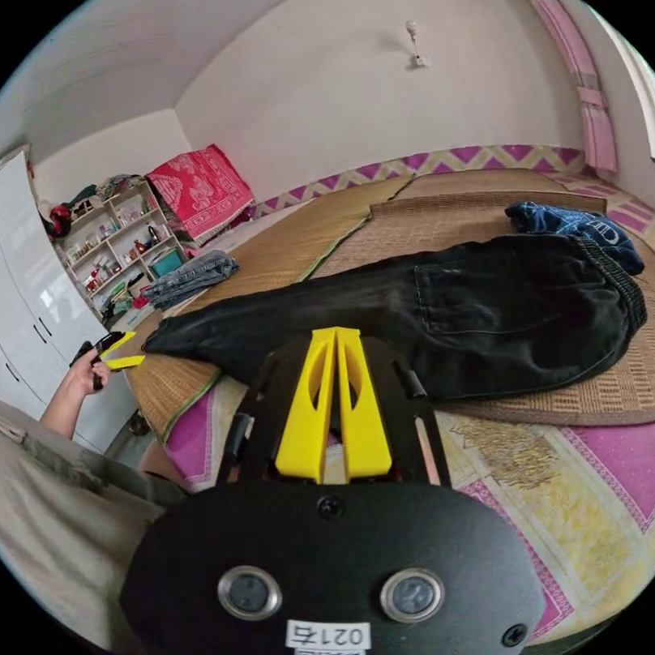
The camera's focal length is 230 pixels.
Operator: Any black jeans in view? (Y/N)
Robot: Y.
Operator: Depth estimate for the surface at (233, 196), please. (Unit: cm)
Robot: 234.4cm.
